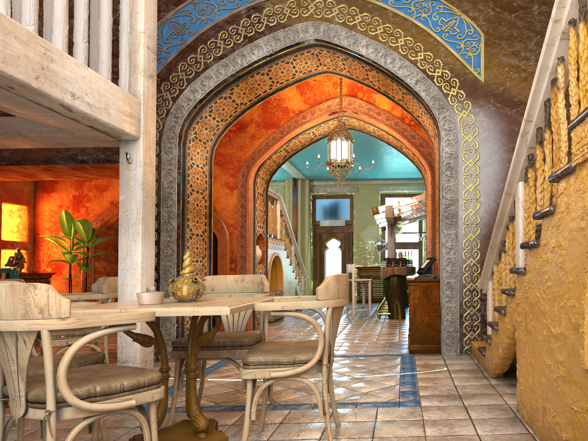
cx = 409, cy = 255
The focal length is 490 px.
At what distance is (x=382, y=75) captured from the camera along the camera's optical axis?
707 centimetres

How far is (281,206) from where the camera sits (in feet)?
41.3

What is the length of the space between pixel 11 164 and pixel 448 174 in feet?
19.7

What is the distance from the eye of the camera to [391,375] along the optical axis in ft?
17.9

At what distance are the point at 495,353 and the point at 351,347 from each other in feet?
10.1

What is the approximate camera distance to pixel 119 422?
12.9 ft

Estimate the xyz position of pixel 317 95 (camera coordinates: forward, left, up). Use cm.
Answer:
(982, 194, 322)

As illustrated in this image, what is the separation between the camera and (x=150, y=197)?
4765 mm

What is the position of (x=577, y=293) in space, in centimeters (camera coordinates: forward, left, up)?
(261, -89, -20)

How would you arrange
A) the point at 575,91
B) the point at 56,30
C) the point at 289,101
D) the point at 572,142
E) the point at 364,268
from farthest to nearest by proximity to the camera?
the point at 364,268, the point at 289,101, the point at 56,30, the point at 575,91, the point at 572,142

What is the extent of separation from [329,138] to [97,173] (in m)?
3.69

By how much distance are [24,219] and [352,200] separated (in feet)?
32.5

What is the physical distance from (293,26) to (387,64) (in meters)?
1.41

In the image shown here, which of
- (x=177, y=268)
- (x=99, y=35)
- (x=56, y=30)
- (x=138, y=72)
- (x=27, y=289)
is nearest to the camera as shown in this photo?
(x=27, y=289)

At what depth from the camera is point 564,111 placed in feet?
10.3

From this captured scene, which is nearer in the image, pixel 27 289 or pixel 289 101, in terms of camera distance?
pixel 27 289

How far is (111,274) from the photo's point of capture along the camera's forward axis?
34.1ft

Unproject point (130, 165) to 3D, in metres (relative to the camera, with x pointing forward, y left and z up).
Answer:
(4.62, 2.68, 0.85)

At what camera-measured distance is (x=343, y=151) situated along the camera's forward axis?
29.2 ft

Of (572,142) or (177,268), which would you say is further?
(177,268)

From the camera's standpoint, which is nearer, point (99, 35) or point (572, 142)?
point (572, 142)

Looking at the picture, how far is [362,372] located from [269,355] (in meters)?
2.66

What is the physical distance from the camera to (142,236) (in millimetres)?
4620
